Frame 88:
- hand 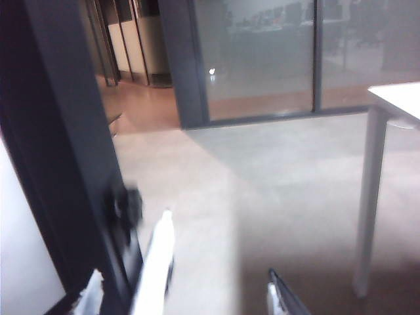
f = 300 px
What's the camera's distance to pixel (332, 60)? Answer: 2.60 meters
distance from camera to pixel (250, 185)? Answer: 1.86 meters
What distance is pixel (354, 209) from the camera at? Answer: 1.54 meters
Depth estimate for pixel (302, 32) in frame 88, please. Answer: 2.52 meters
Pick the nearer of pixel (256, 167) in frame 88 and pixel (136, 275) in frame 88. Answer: Pixel (136, 275) in frame 88
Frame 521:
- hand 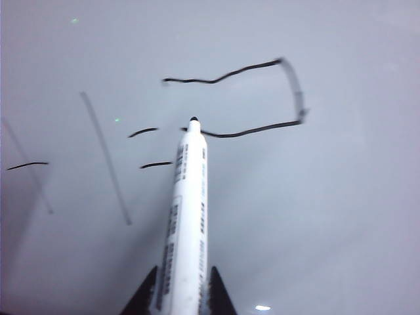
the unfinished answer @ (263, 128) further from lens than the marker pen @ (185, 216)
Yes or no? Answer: Yes
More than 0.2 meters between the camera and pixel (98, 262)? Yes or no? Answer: Yes
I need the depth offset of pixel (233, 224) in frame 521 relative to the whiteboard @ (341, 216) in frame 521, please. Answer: 0.03 meters
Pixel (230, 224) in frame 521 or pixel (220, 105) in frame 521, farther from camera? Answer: Pixel (230, 224) in frame 521
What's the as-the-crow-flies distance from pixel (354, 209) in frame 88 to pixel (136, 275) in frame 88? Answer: 1.59 meters
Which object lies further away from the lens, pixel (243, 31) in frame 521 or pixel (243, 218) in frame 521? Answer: Pixel (243, 218) in frame 521
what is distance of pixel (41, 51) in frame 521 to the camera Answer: 0.22 meters
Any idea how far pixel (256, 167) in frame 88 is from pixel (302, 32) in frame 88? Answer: 1.28 meters
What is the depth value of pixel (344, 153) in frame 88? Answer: 2.15 meters
